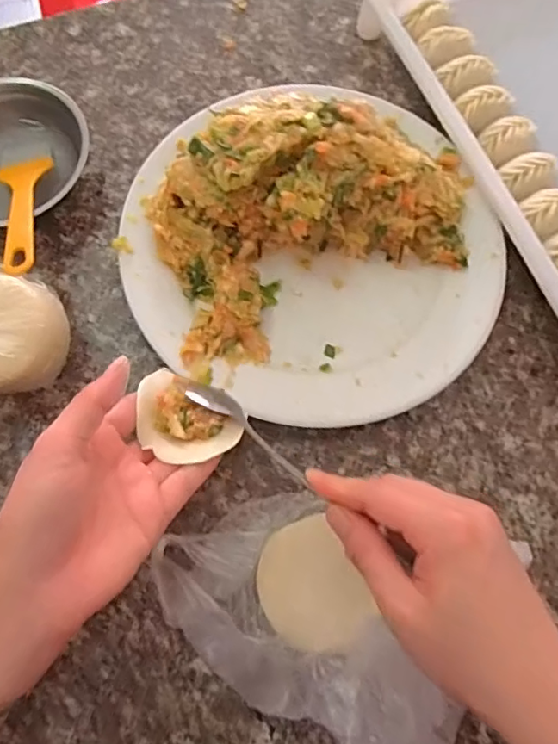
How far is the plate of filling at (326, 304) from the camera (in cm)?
34.9
